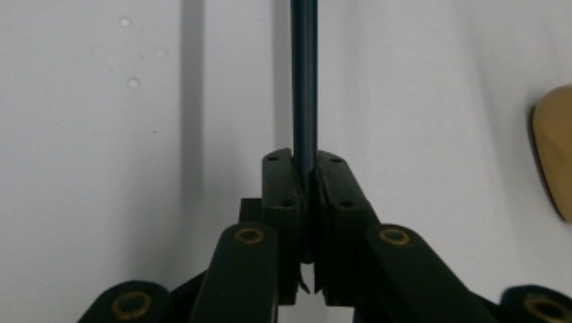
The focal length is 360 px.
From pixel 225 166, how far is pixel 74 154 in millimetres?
46

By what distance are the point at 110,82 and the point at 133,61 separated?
0.011 metres

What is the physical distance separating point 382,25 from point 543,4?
0.160m

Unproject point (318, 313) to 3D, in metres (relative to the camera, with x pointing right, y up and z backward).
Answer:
(0.011, -0.053, -0.124)

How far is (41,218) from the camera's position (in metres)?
0.095

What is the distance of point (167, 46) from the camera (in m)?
0.124

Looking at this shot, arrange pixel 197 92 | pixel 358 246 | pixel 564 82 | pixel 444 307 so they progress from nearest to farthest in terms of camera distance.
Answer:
1. pixel 444 307
2. pixel 358 246
3. pixel 197 92
4. pixel 564 82

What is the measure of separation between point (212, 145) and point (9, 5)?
2.92 inches

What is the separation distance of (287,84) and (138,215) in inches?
2.95

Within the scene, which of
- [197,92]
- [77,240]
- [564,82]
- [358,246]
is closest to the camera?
[358,246]

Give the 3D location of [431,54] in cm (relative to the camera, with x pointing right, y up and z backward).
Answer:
(7.5, 5.5, -18.7)

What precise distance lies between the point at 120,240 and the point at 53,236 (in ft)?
0.058

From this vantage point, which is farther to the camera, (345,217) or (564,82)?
(564,82)

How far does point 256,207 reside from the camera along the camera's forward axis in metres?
0.086

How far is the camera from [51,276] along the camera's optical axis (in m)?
0.093

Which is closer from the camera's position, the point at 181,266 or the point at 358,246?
the point at 358,246

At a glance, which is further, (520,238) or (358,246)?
(520,238)

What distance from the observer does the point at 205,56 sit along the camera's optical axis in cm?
12.9

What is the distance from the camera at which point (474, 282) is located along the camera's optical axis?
161 mm

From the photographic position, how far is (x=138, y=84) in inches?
4.57

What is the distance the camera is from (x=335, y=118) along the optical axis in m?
0.149

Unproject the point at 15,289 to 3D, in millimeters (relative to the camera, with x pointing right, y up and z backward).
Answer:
(-71, -34, -89)

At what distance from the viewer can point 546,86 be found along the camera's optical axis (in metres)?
0.231
